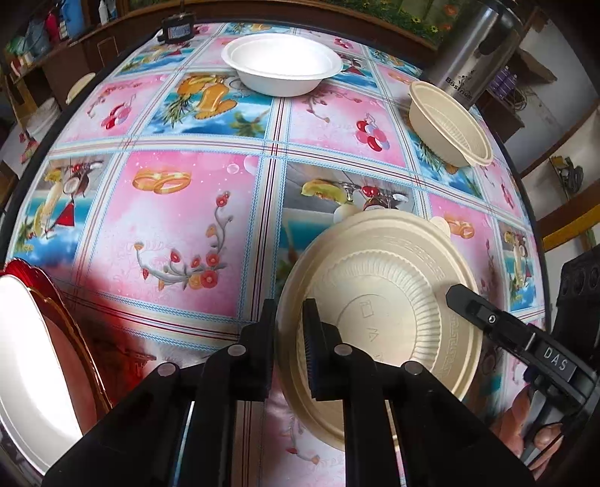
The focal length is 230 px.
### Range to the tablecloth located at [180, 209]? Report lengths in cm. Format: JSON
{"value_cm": 15.5}

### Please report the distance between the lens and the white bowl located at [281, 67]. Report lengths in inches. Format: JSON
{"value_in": 8.8}

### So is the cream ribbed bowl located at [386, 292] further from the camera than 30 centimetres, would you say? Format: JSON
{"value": false}

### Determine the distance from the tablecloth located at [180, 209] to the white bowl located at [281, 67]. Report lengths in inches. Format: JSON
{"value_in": 8.6}

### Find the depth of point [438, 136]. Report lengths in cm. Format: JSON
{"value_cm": 19.3}

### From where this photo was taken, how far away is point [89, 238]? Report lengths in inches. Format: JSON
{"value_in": 5.3}

